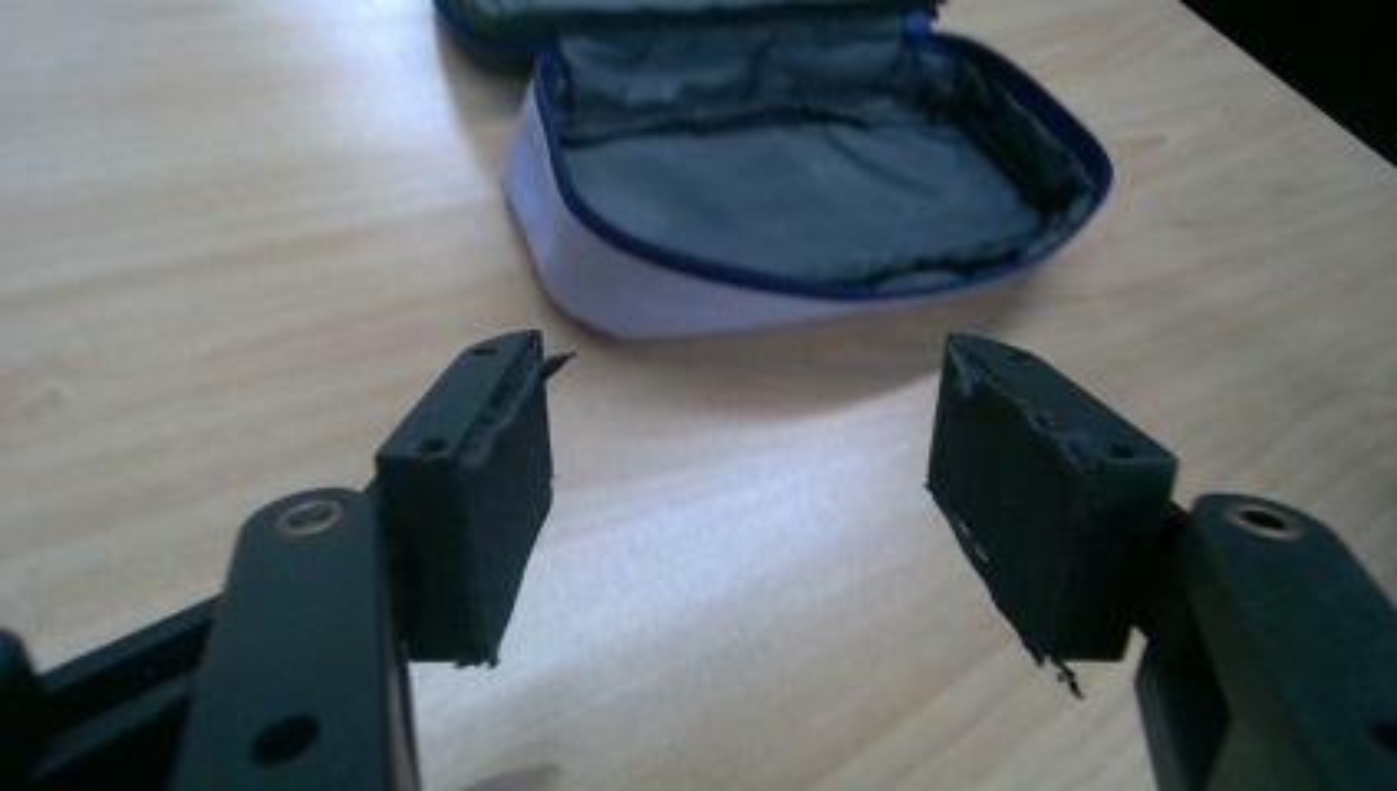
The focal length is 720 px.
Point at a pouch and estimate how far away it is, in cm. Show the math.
Location: (789, 163)
Edges: (505, 169), (1108, 169)
Apparent size = 1108 - 505 = 603 px
True size ≈ 22.1 cm
Distance from the camera = focal length * true size / apparent size = 720 * 22.1 / 603 = 26.4 cm
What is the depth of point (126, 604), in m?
0.16
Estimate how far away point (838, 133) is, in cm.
30.3
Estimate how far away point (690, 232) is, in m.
0.24
